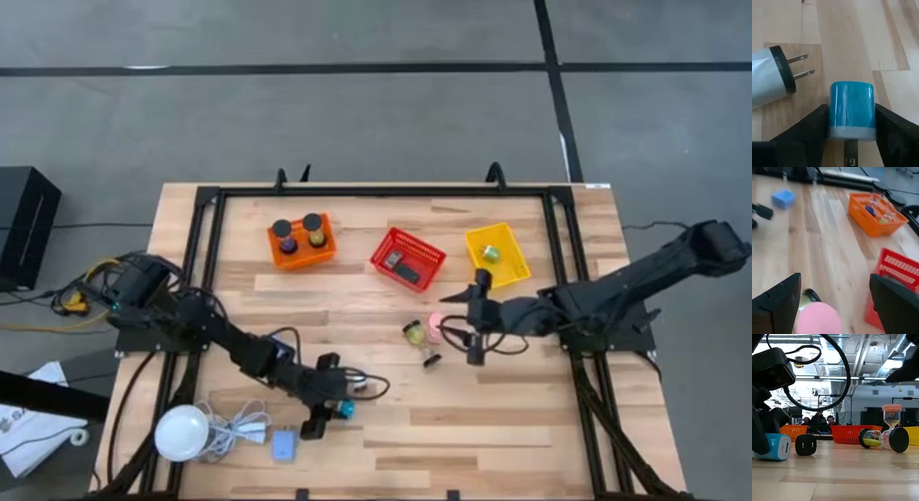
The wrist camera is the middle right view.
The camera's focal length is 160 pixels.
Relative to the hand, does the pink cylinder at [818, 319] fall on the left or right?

left

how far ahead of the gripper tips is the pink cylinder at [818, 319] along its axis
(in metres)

0.019

